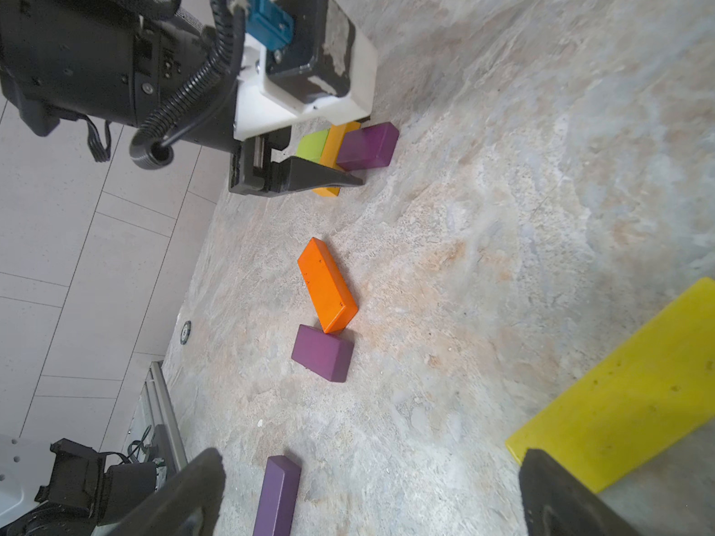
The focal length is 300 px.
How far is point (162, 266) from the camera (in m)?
0.653
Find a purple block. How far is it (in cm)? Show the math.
Pixel: (323, 351)
Edges: (315, 372), (328, 334)
Span in the image = sqrt((328 - 315)^2 + (372 - 334)^2) = 40 px
Actual span ≈ 3.0 cm
Distance from the camera = focal length * actual span / span in the image = 300 * 3.0 / 40 = 22.5 cm
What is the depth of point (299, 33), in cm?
14.0
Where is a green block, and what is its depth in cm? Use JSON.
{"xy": [319, 136], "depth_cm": 33.0}
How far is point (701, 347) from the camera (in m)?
0.099
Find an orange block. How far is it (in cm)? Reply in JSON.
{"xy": [335, 304], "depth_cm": 23.8}
